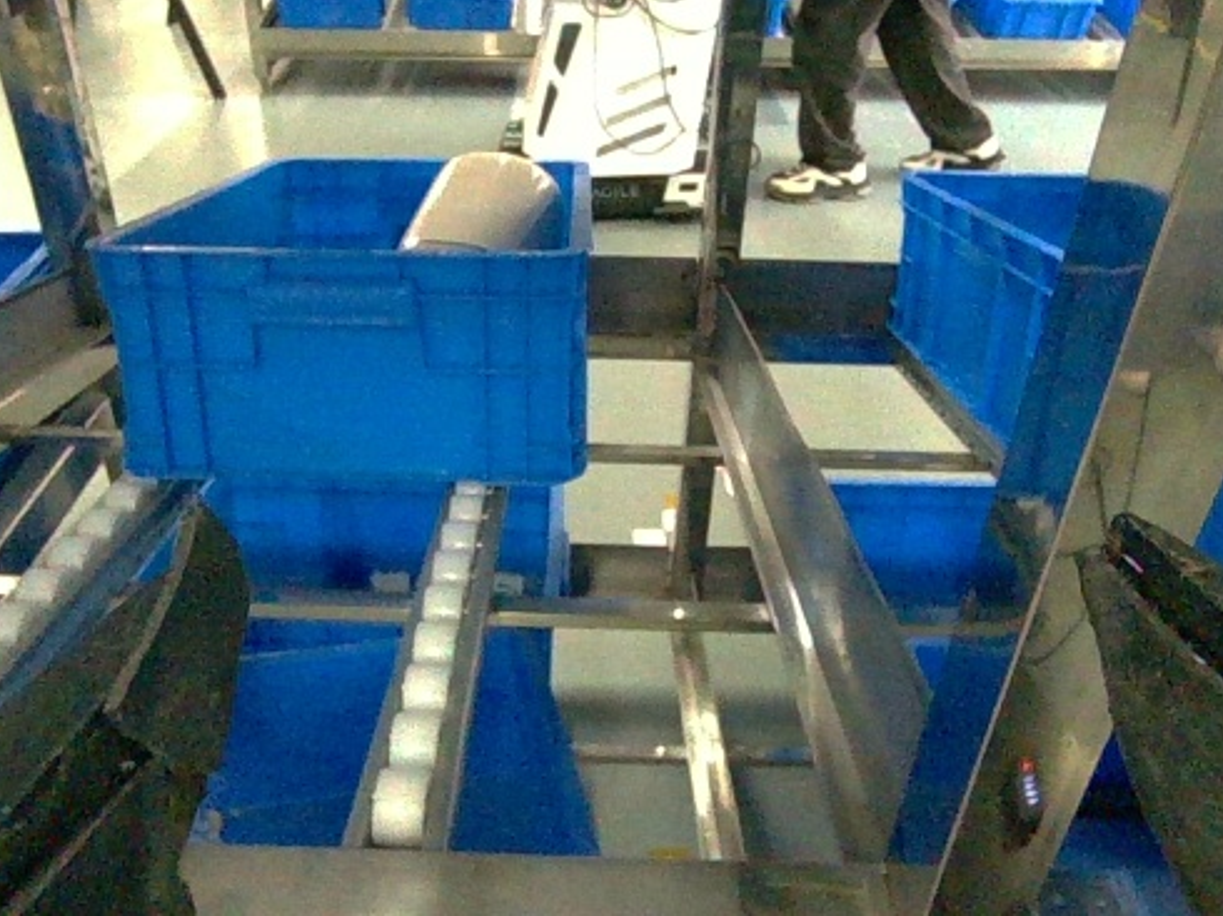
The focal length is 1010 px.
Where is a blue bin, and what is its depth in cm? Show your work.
Location: (293, 353)
Edge pixels: (113, 323), (585, 323)
Size in the image = 585 - 113 = 472 px
Actual size ≈ 30.3 cm
Distance = focal length · actual size / size in the image = 1010 · 30.3 / 472 = 64.8 cm
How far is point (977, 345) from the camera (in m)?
0.82
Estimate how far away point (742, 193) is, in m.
0.97
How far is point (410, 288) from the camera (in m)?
0.63
